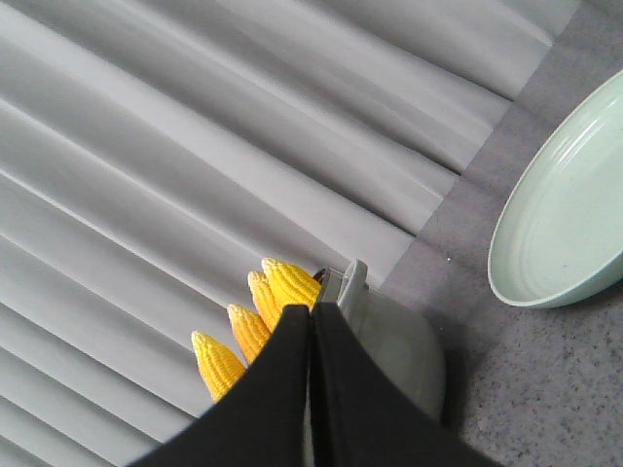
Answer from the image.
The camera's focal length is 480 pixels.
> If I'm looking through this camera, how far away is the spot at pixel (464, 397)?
0.373 m
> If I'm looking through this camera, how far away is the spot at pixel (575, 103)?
0.491 m
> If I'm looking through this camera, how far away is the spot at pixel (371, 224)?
0.811 m
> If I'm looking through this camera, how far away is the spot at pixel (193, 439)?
0.064 m
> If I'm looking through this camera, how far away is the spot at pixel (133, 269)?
0.938 m
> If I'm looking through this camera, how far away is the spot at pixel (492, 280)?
0.352 m
